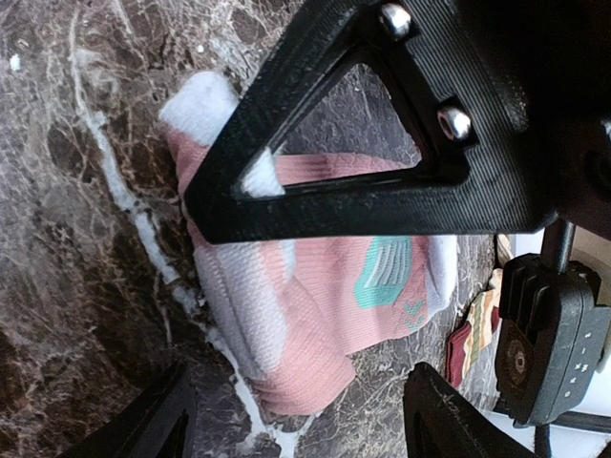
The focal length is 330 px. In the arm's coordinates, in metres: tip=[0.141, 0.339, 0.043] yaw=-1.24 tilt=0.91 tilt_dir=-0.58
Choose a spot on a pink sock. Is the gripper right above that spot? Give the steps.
Pink sock: pixel (298, 304)
Going straight down, the gripper lands at: (297, 394)
Gap right in the picture ≈ -0.004 m
Gap up in the picture ≈ 0.030 m
Picture right, in the arm's axes = (cos(yaw), sin(yaw)) = (cos(-1.24), sin(-1.24)) = (0.325, -0.946)
Picture up, in the arm's axes = (-sin(yaw), cos(yaw)) = (0.946, 0.325)
Move = gap right × picture right + gap up × picture up = -0.004 × (0.325, -0.946) + 0.030 × (0.946, 0.325) = (0.027, 0.014) m
Target = tip + move = (0.141, 0.339) + (0.027, 0.014) = (0.168, 0.353) m
Distance to move = √(0.027² + 0.014²) = 0.030 m
Lined up (within 0.02 m)? 0.030 ≥ 0.02, so no
